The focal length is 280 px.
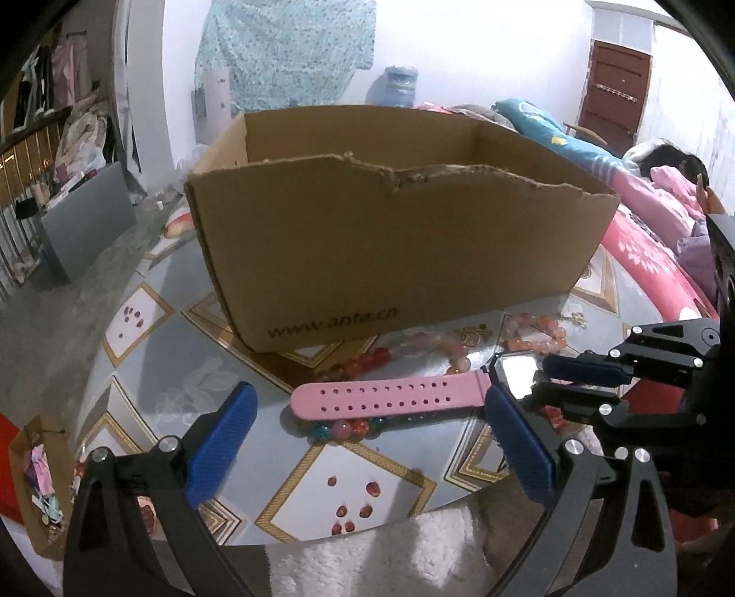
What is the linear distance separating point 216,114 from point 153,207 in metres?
0.815

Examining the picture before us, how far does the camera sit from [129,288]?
19.4 centimetres

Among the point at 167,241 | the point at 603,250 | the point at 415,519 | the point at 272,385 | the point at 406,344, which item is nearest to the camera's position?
the point at 415,519

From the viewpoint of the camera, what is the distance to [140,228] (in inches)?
44.02

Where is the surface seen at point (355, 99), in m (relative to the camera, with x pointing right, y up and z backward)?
(-0.092, 1.641, -1.764)

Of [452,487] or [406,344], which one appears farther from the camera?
[406,344]

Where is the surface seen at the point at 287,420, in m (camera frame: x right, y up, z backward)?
(-0.043, -0.060, -0.140)

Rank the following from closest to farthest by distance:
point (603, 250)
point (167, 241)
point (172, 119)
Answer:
point (167, 241)
point (603, 250)
point (172, 119)

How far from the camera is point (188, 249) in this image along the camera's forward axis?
0.232 meters

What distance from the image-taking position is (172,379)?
14.4 centimetres

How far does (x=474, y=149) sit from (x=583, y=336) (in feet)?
0.877

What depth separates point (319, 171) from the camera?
0.304 ft

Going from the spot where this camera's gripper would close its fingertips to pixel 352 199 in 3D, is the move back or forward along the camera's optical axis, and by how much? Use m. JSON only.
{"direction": "back", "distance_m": 0.025}

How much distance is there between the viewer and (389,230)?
0.400 feet

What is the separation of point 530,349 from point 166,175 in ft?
6.792

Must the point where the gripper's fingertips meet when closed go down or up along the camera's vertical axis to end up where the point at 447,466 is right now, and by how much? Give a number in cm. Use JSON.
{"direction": "down", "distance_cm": 4.9}

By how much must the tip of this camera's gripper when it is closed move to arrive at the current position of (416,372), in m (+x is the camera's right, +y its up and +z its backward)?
(0.030, -0.003, -0.035)

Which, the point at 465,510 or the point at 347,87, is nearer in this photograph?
the point at 465,510

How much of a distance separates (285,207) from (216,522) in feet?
0.498

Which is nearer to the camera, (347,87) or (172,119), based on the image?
(172,119)

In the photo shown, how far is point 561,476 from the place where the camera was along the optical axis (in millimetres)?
54

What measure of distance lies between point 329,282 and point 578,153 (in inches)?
33.85

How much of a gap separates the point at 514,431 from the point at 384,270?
0.095 m

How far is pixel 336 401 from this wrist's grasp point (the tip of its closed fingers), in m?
0.021

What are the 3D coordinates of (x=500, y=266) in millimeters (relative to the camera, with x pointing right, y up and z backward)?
(85, 28, -165)

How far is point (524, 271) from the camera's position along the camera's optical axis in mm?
178

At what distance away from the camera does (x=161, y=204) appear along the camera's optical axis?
1.264m
